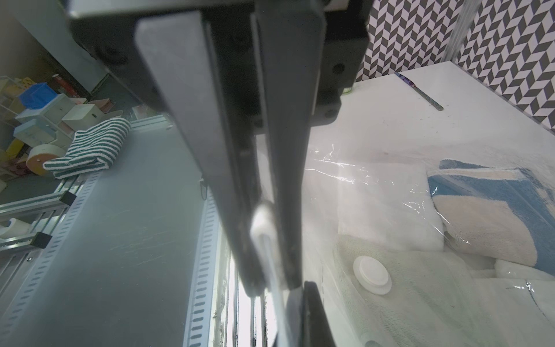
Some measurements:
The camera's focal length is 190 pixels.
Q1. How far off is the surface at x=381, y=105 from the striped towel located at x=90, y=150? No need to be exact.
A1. Around 86cm, point to point.

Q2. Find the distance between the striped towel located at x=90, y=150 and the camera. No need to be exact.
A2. It's 56cm away.

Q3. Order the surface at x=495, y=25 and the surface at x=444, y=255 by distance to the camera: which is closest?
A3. The nearer one is the surface at x=444, y=255.

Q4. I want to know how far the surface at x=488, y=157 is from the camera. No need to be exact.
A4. Looks like 43cm.

